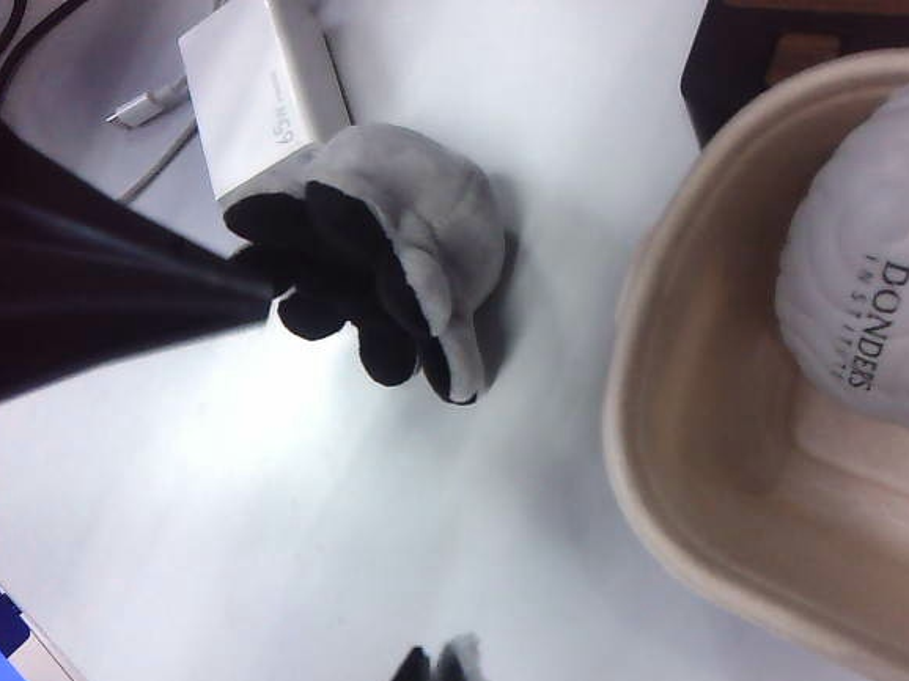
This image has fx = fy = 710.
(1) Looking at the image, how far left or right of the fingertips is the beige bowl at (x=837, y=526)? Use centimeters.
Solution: 9.0 right
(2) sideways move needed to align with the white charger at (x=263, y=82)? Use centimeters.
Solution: 7.1 left
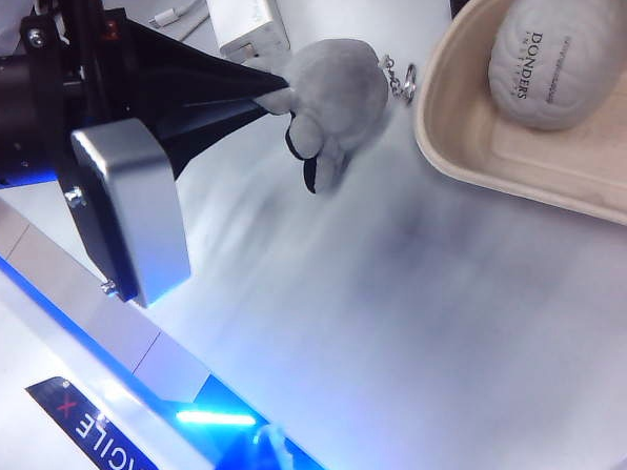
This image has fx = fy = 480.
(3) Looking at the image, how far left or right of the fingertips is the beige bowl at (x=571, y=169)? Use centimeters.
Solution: 15.1 right
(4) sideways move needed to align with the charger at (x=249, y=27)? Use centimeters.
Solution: 2.8 left
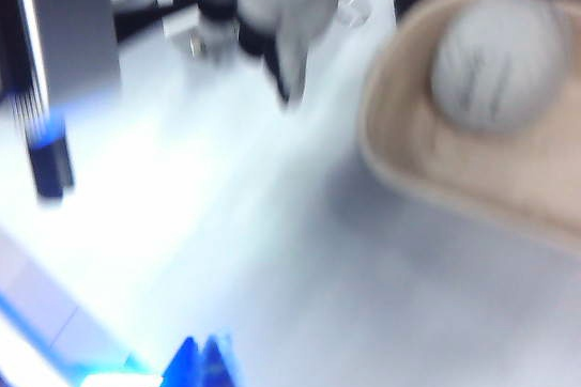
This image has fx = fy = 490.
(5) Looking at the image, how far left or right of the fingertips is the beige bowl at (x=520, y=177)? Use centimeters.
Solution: 14.9 right
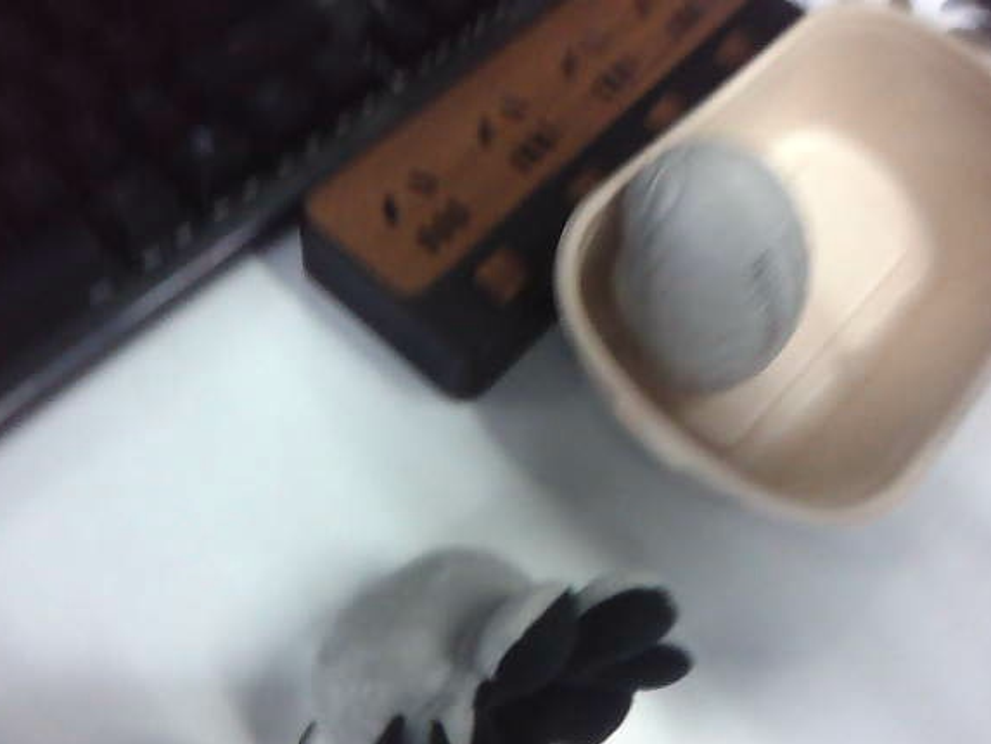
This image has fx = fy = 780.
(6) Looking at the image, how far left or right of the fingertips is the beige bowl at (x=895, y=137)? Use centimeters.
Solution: 15.5 right
